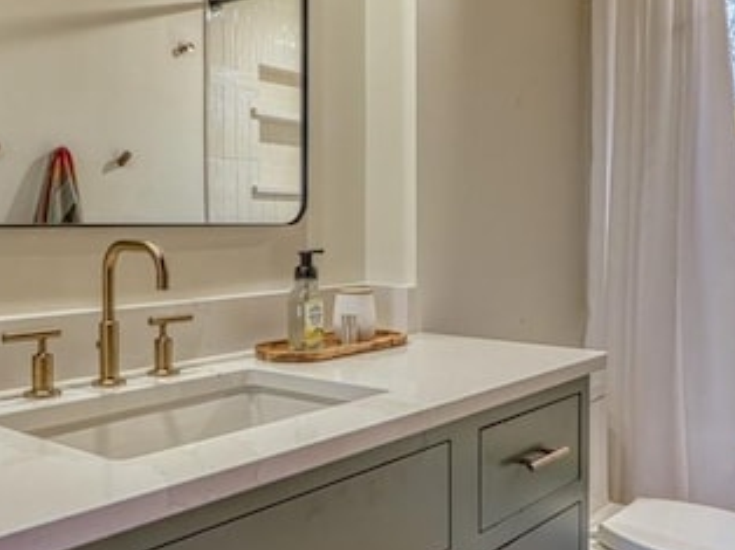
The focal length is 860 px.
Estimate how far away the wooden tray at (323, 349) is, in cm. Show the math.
Opposite edges: (255, 355), (408, 337)
Physical size ~ 28.1 cm
Apparent size = sqrt((408 - 255)**2 + (355 - 337)**2) = 154 px
Distance from the camera = focal length * physical size / apparent size = 860 * 28.1 / 154 = 156.9 cm
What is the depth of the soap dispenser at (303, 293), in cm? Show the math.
Opposite edges: (308, 247), (306, 350)
Physical size ~ 18.6 cm
Apparent size = sqrt((308 - 306)**2 + (350 - 247)**2) = 103 px
Distance from the camera = focal length * physical size / apparent size = 860 * 18.6 / 103 = 155.3 cm
